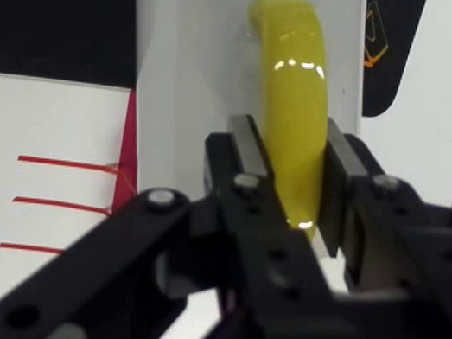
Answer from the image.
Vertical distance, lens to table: 30.2 cm
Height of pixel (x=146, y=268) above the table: 21.6 cm
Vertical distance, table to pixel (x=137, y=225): 20.8 cm
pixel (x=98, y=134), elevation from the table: 0.0 cm
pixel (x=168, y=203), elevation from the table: 20.4 cm
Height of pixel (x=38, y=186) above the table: 0.0 cm
